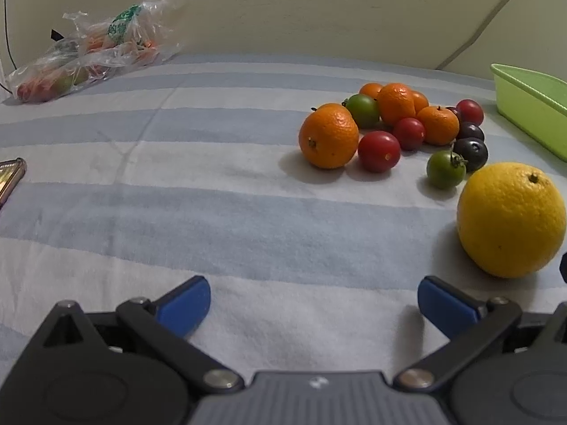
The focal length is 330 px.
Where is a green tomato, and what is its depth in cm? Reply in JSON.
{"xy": [444, 167], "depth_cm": 20.7}
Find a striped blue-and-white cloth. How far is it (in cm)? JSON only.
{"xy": [168, 173], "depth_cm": 21.4}
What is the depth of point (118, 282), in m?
0.14
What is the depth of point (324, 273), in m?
0.16
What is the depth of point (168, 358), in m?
0.07
